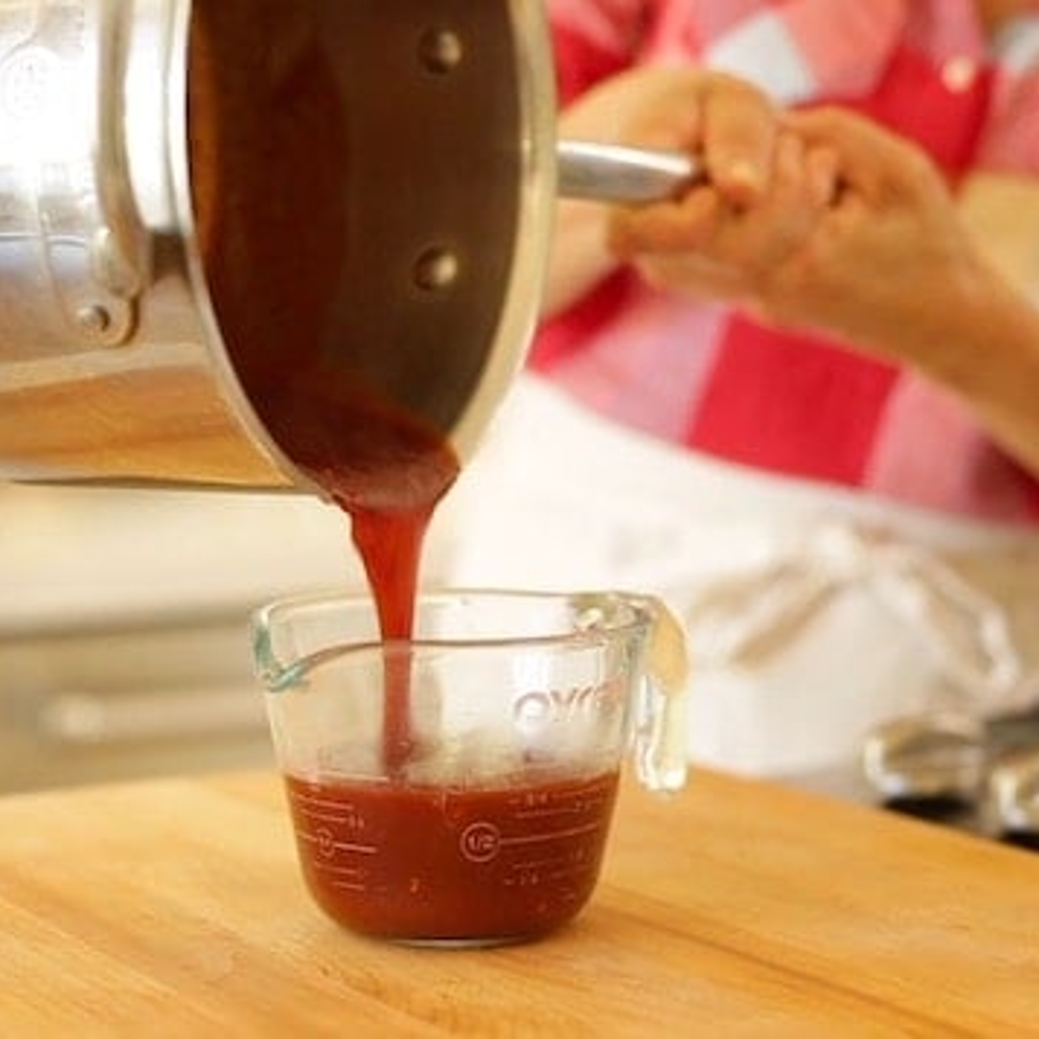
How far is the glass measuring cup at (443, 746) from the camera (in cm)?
94.7
